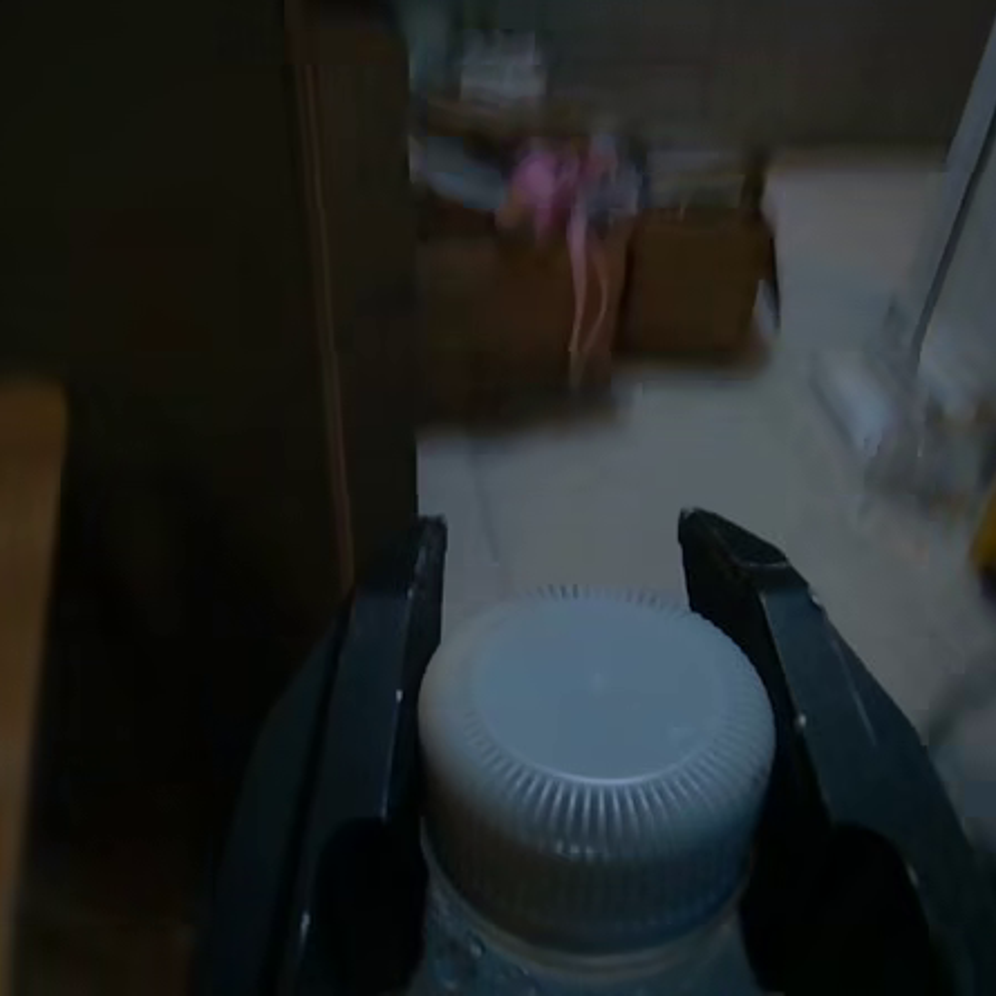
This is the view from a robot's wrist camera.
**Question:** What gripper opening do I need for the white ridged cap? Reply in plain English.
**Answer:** Around 2.6 cm across.

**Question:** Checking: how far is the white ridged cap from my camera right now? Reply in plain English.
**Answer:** The white ridged cap sits about 6.9 cm away.

